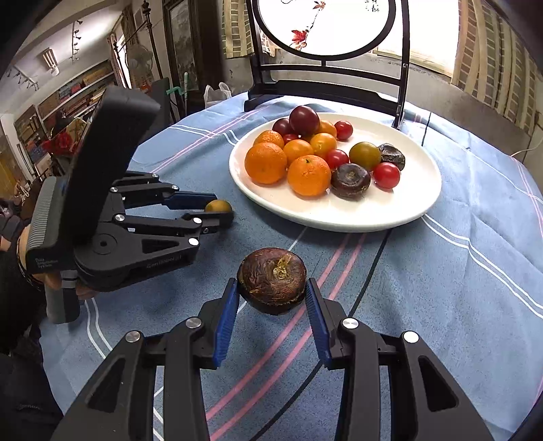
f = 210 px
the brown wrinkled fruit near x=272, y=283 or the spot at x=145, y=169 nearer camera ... brown wrinkled fruit near x=272, y=283
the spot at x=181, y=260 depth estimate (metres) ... 0.129
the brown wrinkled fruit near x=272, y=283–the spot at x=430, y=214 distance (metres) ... 0.200
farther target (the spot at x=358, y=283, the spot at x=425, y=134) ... spot at x=425, y=134
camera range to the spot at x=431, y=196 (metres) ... 0.158
